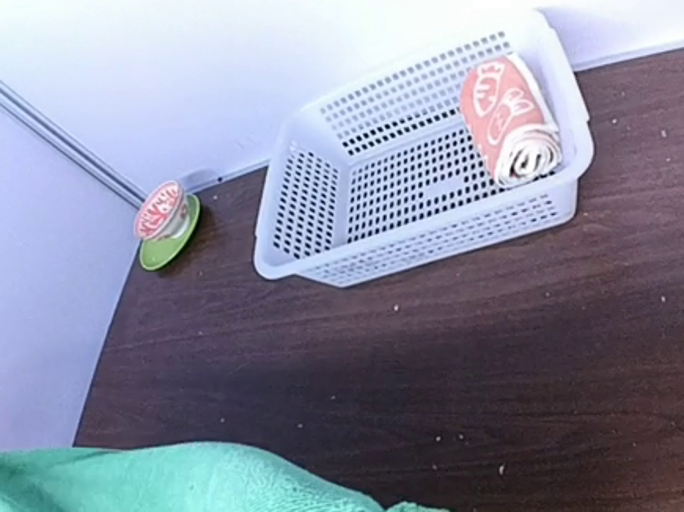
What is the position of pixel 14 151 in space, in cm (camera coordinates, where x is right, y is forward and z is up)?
(-59.4, 83.3, 19.4)

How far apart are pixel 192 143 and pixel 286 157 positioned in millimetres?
316

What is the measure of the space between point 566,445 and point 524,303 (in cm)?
13.8

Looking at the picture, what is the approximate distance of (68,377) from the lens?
2.767 ft

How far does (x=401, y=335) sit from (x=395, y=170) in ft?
0.727

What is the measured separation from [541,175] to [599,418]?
25.5cm

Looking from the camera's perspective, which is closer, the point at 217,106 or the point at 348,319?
the point at 348,319

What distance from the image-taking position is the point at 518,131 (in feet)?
1.578

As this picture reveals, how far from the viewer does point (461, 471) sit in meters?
0.415

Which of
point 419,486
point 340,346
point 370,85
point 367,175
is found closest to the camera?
point 419,486

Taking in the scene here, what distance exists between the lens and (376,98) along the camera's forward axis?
63.6 cm

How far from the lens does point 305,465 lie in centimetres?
50.6

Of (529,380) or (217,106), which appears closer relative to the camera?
(529,380)

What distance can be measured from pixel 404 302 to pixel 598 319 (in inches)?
7.89

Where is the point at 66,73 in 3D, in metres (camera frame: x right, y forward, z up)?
(-0.454, 0.766, 0.304)

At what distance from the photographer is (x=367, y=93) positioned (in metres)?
0.633

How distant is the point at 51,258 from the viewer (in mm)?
866

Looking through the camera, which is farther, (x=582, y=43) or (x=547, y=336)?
(x=582, y=43)

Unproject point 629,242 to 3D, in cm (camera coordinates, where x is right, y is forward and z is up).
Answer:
(25.8, 43.2, 1.4)

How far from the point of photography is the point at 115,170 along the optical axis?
97.9cm

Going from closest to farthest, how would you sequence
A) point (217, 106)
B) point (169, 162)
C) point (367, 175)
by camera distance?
point (367, 175) < point (217, 106) < point (169, 162)

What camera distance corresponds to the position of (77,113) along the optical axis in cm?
84.8

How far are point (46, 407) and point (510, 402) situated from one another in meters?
0.759
